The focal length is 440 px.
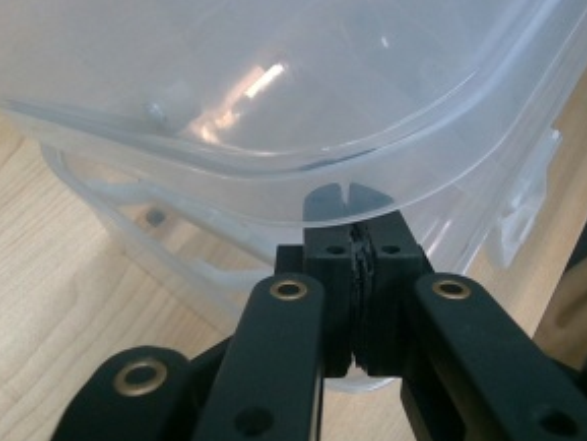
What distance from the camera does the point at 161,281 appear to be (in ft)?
0.895

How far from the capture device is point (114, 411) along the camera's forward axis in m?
0.055

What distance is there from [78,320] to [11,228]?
72mm

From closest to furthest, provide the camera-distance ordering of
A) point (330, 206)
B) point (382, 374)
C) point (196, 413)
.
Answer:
1. point (196, 413)
2. point (382, 374)
3. point (330, 206)

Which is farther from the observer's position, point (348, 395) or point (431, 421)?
point (348, 395)

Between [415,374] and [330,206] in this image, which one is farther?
[330,206]

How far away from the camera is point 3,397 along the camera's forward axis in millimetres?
237

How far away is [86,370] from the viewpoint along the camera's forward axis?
0.248 meters

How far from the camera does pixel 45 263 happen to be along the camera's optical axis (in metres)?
0.267

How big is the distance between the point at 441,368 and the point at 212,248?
23.5cm

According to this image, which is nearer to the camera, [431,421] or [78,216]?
[431,421]

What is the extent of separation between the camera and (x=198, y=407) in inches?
2.52

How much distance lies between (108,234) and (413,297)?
0.244m

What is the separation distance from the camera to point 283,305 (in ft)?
0.243

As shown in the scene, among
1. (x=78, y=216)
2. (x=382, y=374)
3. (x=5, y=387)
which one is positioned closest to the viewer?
(x=382, y=374)

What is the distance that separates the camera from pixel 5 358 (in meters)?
0.245

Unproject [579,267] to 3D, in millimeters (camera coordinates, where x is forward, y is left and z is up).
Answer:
(373, -251, -41)

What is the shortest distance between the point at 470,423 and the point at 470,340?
12mm

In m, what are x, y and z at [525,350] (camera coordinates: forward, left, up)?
(0.060, -0.032, -0.018)

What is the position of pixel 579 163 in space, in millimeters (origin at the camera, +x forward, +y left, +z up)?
(362, -242, 48)

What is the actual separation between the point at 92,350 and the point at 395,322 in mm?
220

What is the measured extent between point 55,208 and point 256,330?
257mm

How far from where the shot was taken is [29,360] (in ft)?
0.807
